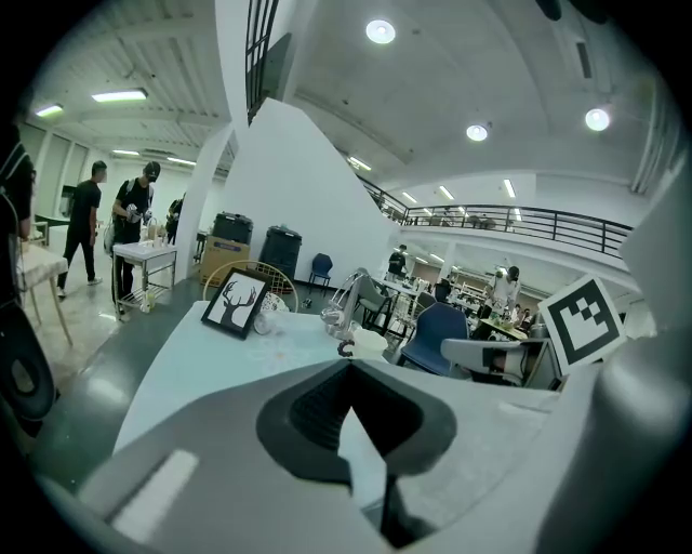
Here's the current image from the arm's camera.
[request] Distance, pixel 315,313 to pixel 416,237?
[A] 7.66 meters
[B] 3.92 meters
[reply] B
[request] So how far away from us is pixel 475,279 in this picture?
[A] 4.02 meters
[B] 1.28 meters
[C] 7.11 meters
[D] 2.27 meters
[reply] A
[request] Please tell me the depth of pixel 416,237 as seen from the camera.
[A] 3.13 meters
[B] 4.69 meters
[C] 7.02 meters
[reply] B
